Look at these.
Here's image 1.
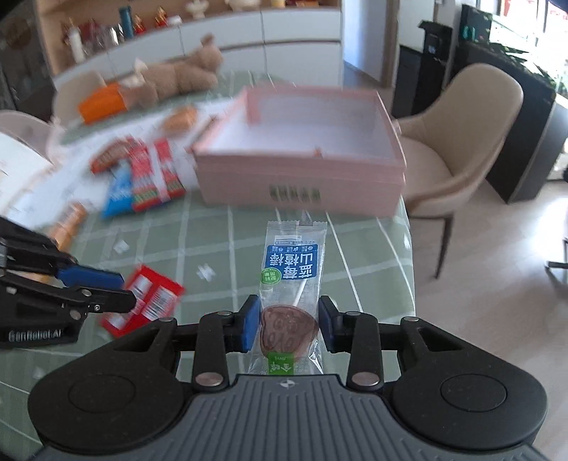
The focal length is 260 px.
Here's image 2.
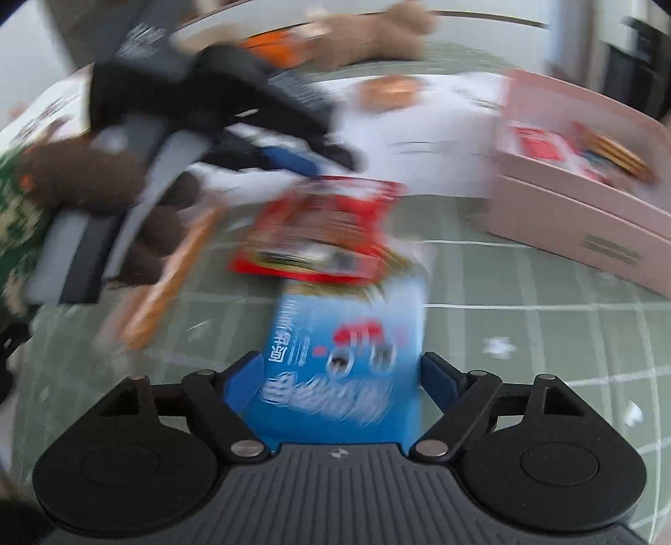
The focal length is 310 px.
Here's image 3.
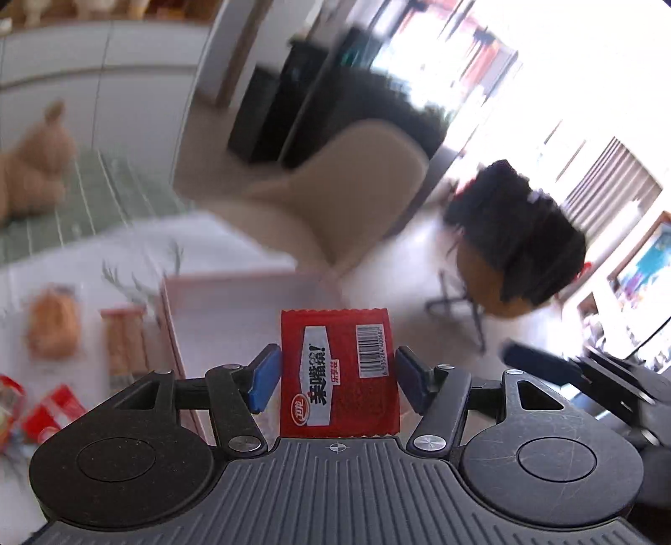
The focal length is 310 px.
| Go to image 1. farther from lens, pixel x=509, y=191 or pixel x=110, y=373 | Pixel x=509, y=191. |
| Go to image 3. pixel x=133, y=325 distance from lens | 26.0 cm. |
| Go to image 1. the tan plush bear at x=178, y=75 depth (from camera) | 48.8 cm. |
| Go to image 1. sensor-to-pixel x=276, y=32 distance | 104.5 cm. |
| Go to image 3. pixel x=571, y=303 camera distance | 316.9 cm. |
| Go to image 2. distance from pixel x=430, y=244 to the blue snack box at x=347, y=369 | 12.2 cm. |
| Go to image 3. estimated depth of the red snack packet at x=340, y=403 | 12.8 cm. |
